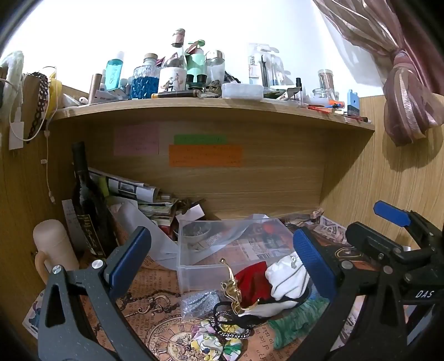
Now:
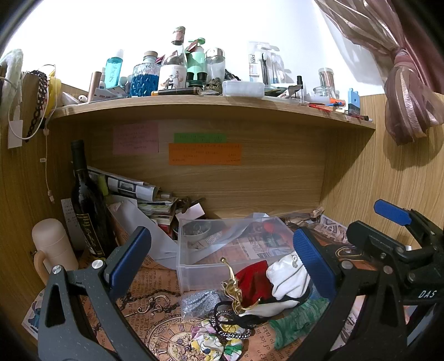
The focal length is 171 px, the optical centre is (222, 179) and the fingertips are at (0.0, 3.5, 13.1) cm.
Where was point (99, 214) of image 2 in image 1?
[100, 215]
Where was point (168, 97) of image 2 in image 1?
[168, 100]
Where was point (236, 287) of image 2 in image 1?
[236, 288]
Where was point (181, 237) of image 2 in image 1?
[181, 238]
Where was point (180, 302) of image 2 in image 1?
[180, 302]
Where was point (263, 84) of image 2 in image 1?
[262, 86]
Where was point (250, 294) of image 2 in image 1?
[250, 295]
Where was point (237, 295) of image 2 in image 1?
[236, 296]
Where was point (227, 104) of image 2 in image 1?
[226, 106]
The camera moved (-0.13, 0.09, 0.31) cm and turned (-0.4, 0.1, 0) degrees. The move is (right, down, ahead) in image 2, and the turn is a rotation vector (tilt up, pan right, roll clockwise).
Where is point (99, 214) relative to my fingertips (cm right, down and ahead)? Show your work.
In image 1: (100, 215)
Lens distortion: too large to triangulate
Depth by eye ~ 25.3 cm
Right of the camera ~ -22.8 cm
Down from the camera ~ 6.5 cm
From the fingertips = (right, down, depth) - fingertips = (-22.8, 6.5, 25.3) - (0.0, 3.5, 13.1) = (-22.8, 3.0, 12.2) cm
Is that point where the fingertips would close? no
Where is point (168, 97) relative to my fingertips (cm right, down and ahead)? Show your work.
In image 1: (168, 100)
Lens distortion: too large to triangulate
Depth by eye ~ 22.5 cm
Right of the camera ~ -7.9 cm
Down from the camera ~ -12.2 cm
From the fingertips = (right, down, depth) - fingertips = (-7.9, -12.2, 22.5) - (0.0, 3.5, 13.1) = (-7.9, -15.7, 9.4) cm
Is that point where the fingertips would close? no
